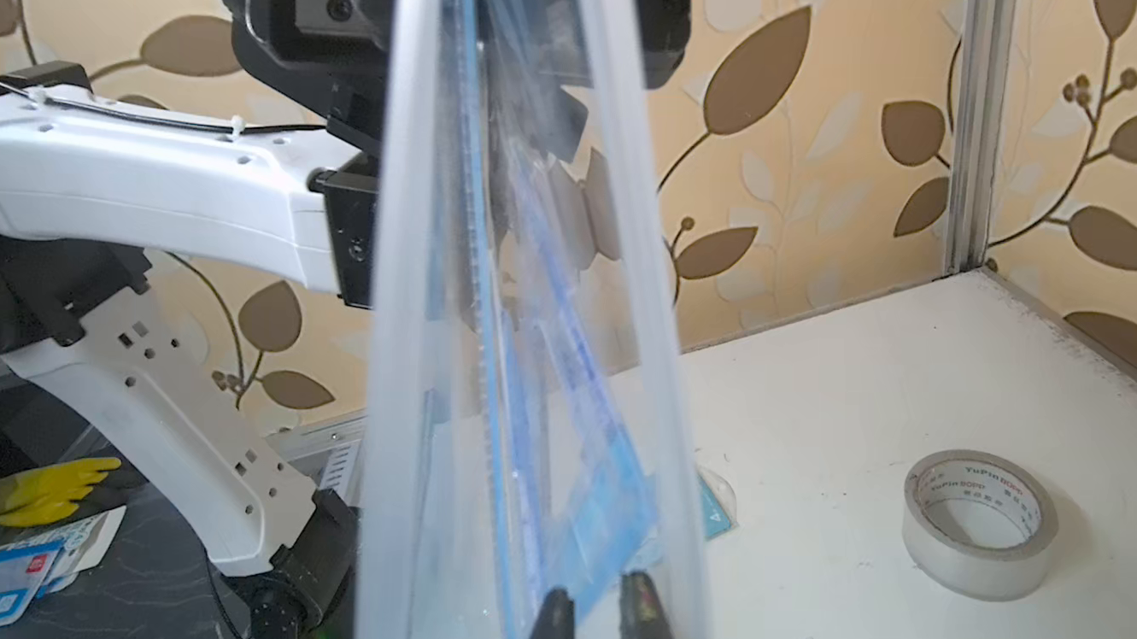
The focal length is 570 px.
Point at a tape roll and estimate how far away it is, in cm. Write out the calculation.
Pixel: (986, 553)
Endpoints: (961, 593), (992, 455)
Size in the image = sqrt((992 - 961)**2 + (593 - 455)**2) = 141 px
Physical size ~ 10.3 cm
Depth = focal length * physical size / size in the image = 570 * 10.3 / 141 = 41.6 cm
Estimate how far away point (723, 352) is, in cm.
71.6
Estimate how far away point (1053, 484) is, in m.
0.476
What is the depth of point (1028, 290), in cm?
69.0
